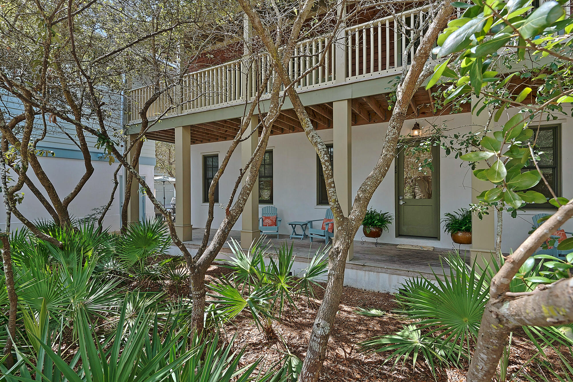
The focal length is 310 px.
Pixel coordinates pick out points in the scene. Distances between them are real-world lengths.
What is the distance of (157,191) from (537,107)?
2296 centimetres

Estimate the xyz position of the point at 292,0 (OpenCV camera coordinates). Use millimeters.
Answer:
(94, -3199, 5129)

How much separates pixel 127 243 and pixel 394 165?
567cm

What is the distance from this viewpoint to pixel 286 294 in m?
3.13

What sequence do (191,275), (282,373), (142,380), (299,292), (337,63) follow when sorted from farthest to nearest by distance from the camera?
(337,63)
(299,292)
(191,275)
(282,373)
(142,380)

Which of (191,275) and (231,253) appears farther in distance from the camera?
(231,253)

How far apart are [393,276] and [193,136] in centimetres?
721

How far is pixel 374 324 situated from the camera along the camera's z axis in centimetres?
354

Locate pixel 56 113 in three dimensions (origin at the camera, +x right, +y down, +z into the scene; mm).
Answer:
(-2261, -764, 3004)

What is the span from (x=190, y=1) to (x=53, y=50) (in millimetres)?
2132

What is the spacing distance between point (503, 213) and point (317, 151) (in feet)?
18.0

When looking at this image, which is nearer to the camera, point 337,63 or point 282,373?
point 282,373

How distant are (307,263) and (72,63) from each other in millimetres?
5319

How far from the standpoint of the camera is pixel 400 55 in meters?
6.12

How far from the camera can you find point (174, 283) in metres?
4.26

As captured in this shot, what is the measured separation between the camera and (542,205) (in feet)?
19.1

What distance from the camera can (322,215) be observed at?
800 cm

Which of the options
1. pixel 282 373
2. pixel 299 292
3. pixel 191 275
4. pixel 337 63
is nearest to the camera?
pixel 282 373

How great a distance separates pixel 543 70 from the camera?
3490mm

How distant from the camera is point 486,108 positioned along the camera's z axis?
452 cm

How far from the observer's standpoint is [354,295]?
15.3 feet

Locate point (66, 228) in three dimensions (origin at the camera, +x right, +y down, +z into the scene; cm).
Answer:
(-336, 57, 467)

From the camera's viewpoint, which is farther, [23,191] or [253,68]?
[23,191]
